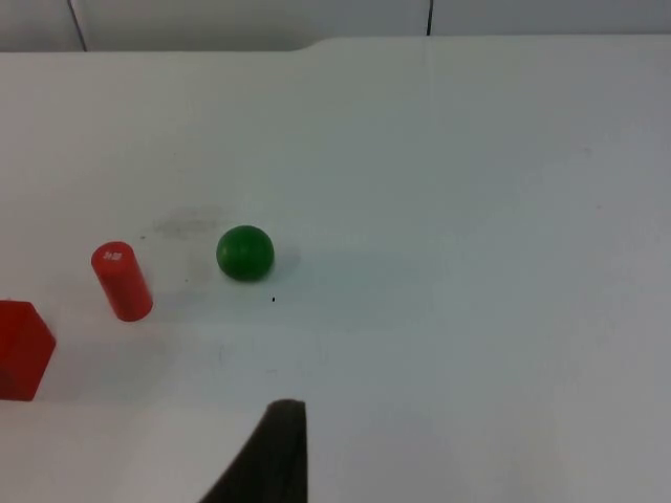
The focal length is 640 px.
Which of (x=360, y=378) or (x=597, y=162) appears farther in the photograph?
(x=597, y=162)

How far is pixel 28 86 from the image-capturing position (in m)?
0.669

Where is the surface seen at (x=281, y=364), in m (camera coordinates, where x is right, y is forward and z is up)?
(-0.038, 0.448, -0.066)

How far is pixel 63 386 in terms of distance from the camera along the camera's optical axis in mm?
439

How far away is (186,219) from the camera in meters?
0.542

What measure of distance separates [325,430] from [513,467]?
0.391 feet

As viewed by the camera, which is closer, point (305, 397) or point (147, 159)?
point (305, 397)

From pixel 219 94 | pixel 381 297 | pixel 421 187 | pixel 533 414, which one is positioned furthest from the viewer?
pixel 219 94

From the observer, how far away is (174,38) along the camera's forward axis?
0.735 metres

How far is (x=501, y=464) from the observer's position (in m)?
0.400

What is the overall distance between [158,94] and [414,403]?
42.6 centimetres

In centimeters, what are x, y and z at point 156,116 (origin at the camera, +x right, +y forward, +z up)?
(-17.6, 63.5, 15.2)

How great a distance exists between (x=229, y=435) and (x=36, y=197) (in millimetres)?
294

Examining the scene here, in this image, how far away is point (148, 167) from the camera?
58.6 cm

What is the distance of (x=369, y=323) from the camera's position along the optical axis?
1.545 ft

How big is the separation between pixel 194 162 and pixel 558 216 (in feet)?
1.068

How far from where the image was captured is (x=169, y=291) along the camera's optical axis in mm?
492

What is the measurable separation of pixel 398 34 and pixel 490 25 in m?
0.102

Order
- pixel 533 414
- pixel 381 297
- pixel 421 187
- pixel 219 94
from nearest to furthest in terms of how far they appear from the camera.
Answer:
pixel 533 414, pixel 381 297, pixel 421 187, pixel 219 94

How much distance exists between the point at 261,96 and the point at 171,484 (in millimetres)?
406

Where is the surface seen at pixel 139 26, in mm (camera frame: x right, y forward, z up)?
(-219, 724, 274)

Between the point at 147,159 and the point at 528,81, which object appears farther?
the point at 528,81

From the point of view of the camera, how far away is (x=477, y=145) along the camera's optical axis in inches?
23.81
